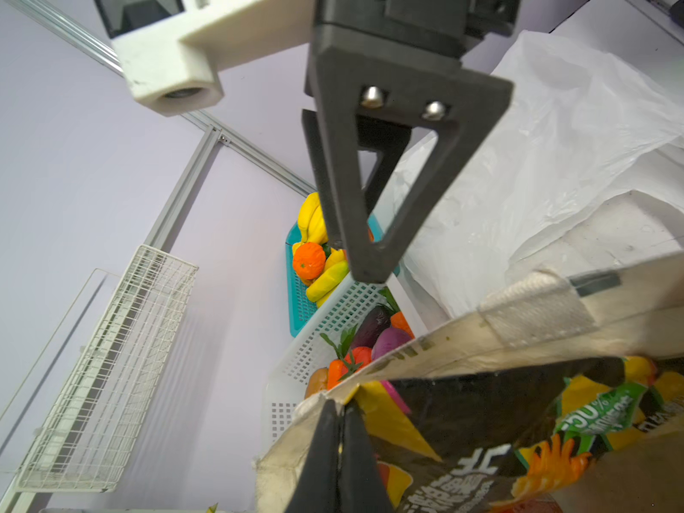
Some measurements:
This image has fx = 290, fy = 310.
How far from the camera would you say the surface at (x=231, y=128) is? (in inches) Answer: 30.4 inches
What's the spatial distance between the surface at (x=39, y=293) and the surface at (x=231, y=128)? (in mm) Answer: 528 millimetres
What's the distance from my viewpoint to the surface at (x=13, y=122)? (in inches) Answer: 19.1 inches
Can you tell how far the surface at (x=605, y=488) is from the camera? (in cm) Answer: 24.8 centimetres
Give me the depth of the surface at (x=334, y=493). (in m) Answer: 0.064 metres
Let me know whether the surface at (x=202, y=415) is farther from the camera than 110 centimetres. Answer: no
